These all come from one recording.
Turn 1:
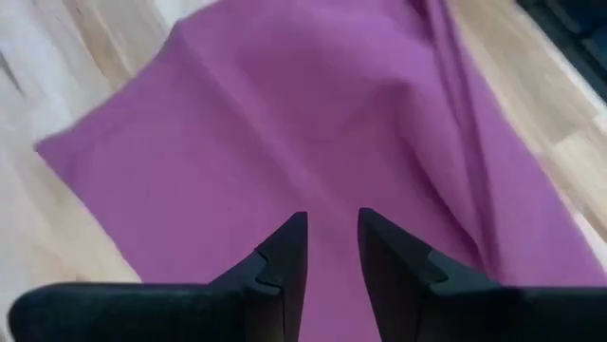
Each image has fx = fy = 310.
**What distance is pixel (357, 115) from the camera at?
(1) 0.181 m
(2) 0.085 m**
1

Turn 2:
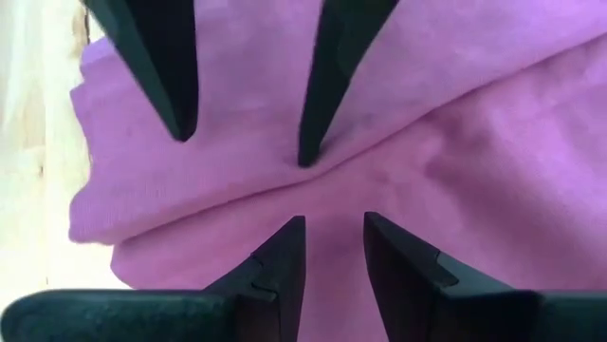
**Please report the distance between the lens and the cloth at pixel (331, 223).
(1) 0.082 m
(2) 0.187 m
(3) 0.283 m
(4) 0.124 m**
4

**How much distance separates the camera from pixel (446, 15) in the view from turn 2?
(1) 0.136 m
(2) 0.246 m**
1

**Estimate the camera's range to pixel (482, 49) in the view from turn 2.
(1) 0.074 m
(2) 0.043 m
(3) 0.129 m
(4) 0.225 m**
3

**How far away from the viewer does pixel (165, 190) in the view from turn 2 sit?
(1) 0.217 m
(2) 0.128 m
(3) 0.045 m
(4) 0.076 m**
2

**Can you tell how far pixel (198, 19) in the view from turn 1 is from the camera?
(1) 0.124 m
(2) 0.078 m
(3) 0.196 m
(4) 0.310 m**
3

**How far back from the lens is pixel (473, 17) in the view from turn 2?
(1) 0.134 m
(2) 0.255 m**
1

